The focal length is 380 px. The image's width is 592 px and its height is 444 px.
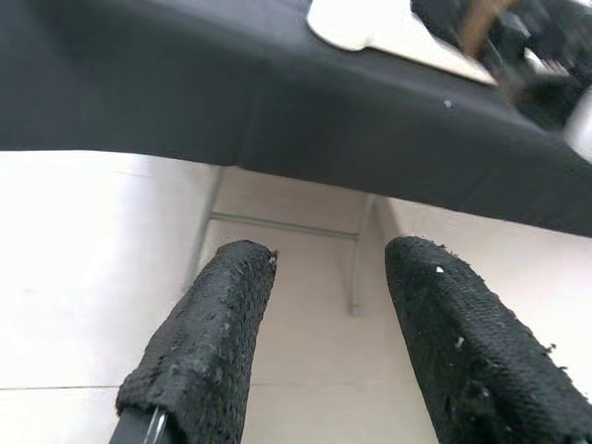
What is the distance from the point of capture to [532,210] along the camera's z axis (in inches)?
16.25

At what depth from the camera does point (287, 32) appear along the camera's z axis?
0.878 ft

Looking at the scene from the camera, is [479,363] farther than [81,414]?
No

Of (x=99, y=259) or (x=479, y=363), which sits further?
(x=99, y=259)

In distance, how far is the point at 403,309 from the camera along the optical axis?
0.086 m

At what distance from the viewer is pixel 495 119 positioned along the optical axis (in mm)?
320

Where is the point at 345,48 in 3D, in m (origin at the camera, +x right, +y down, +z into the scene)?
(0.034, -0.130, 0.283)

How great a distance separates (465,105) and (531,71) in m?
0.171

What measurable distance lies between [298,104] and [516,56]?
16.0 centimetres

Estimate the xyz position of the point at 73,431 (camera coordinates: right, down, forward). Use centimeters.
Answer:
(-38.8, 36.1, 64.4)

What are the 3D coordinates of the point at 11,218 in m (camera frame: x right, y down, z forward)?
(-0.628, -0.005, 0.817)

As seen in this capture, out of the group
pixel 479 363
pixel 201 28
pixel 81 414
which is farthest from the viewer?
pixel 81 414

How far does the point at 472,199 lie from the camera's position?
0.386m

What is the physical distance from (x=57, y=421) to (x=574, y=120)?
81.5 cm

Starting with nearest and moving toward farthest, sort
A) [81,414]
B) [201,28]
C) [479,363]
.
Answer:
[479,363], [201,28], [81,414]

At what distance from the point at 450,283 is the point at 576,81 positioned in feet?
0.406

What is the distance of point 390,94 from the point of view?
0.287 m

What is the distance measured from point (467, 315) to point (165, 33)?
0.254 metres

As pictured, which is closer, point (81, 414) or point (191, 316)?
point (191, 316)

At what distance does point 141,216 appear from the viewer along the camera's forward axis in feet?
3.042

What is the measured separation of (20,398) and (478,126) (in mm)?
804

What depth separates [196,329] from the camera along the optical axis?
0.193 ft

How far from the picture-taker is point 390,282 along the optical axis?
9.7cm
